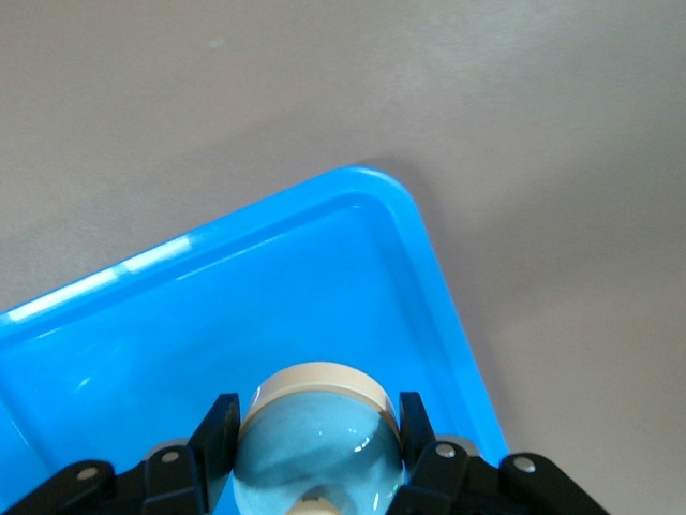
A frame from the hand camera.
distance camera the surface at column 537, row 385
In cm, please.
28.5 cm
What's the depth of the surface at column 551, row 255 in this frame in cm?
26.5 cm
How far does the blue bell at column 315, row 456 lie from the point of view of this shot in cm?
12.2 cm
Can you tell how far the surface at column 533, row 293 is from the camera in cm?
27.0 cm
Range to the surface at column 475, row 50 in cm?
23.8 cm
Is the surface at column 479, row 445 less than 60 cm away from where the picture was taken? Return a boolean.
True
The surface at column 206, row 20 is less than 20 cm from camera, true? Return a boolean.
False
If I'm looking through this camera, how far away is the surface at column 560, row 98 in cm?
24.4 cm
